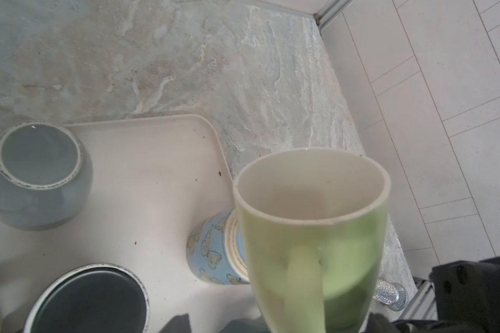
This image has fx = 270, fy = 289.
(1) When the grey mug at [38, 172] is dragged toward the photo's centre, which side of it leads, right or left?
Solution: Right.
(2) After turning the image a quarter turn counterclockwise, would the grey mug at [38, 172] sit above or below the light green mug at [311, 233]?
Solution: Below.
